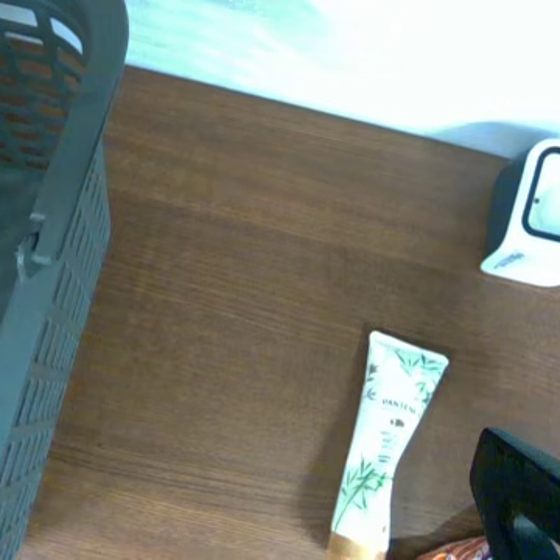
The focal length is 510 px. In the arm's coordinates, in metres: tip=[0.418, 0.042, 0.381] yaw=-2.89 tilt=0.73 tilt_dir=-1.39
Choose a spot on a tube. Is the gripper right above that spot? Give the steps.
Tube: pixel (403, 374)
Spot straight below the gripper: (196, 430)
Offset right in the picture ≈ 0.196 m
Offset up in the picture ≈ 0.055 m
Picture right, in the arm's axes = (cos(yaw), sin(yaw)) = (cos(-2.89), sin(-2.89)) = (-0.969, -0.249)
Picture up, in the arm's axes = (-sin(yaw), cos(yaw)) = (0.249, -0.969)
Move = offset right × picture right + offset up × picture up = 0.196 × (-0.969, -0.249) + 0.055 × (0.249, -0.969) = (-0.176, -0.102) m
New position = tip + move = (0.418, 0.042) + (-0.176, -0.102) = (0.242, -0.060) m
Distance to move = √((-0.176)² + (-0.102)²) = 0.203 m
Lined up (within 0.02 m)? 0.203 ≥ 0.02, so no
